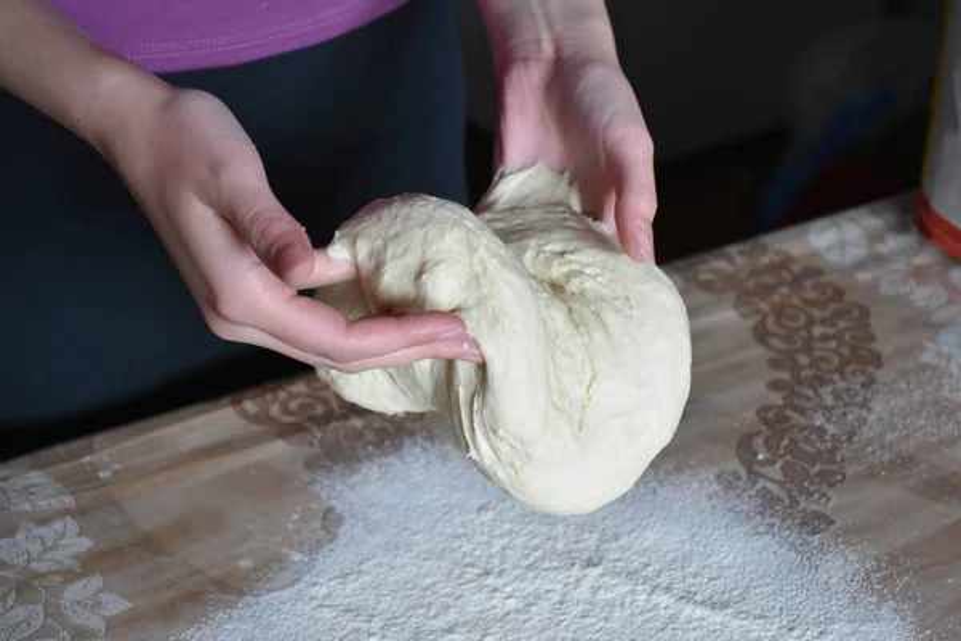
(1) I'd like the distance from the camera to the ball of dough at x=529, y=335.
Solution: 84.9 cm
(2) how far away is pixel x=415, y=481 from the camera in this shot
Solution: 105.8 cm
(3) the depth at pixel x=306, y=494?
Solution: 104.9 cm
(4) Depth estimate for pixel x=705, y=508, please.
Solution: 103.3 cm
(5) Is pixel x=271, y=47 less than 200 cm from the camera? Return a boolean.
Solution: true
(6) How distant is the ball of dough at x=529, y=335 from pixel x=271, y=47?
Solution: 32.0 cm
